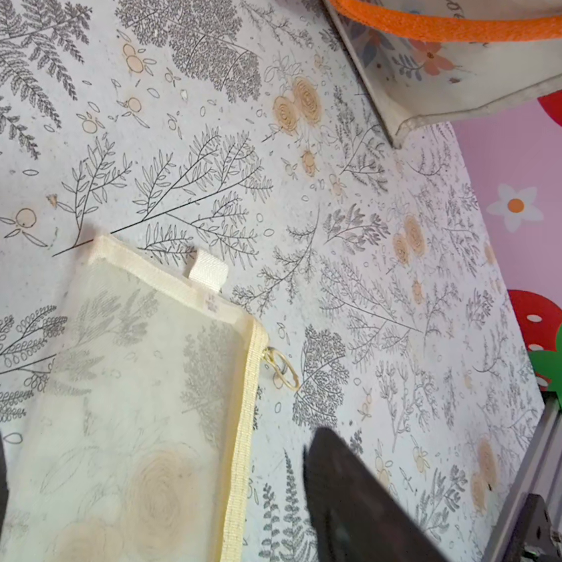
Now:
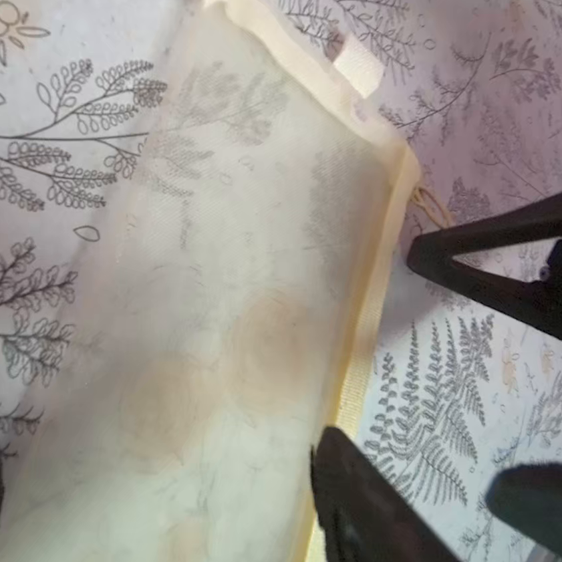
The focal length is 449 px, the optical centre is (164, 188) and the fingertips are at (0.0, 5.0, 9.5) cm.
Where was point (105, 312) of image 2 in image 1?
[29, 496]
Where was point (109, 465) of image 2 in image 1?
out of view
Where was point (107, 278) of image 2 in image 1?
[29, 469]
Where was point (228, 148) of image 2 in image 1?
[115, 350]
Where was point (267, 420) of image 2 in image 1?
out of view
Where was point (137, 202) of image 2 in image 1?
[49, 406]
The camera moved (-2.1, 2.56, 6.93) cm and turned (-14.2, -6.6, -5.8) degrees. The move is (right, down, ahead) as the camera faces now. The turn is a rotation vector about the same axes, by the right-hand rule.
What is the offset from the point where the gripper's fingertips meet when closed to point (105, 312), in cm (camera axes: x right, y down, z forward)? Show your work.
Same point in image 1: (29, 496)
Lens distortion: small
With the camera's turn undone = (29, 496) rotated by (14.2, 6.6, 5.8) degrees = (75, 338)
Shift in x = 75 - 105 = -30 px
Pixels from centre = 75 - 164 = -89 px
Depth = (focal length * move right - pixels from centre * move ahead) / shift = (449 * (-2.1) - (-89) * 6.93) / (-30) = (-942.9 - (-616.77)) / (-30) = -326.13 / (-30) = 10.9 cm
Right of the camera: about -1.4 cm
Down from the camera: about 2.8 cm
From the fingertips = (right, down, depth) - fingertips = (-1.4, 2.8, 10.9) - (0.0, 5.0, 9.5) = (-1.4, -2.2, 1.4) cm
Would the fingertips close on that exact spot? no
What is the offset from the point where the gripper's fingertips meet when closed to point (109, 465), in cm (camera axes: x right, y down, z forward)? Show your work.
Same point in image 1: out of view, so can't triangulate
Estimated depth: about 10.8 cm
Right of the camera: about -1.3 cm
Down from the camera: about 6.2 cm
From the fingertips = (right, down, depth) - fingertips = (-1.3, 6.2, 10.8) - (0.0, 5.0, 9.5) = (-1.3, 1.2, 1.3) cm
Would the fingertips close on that exact spot? maybe
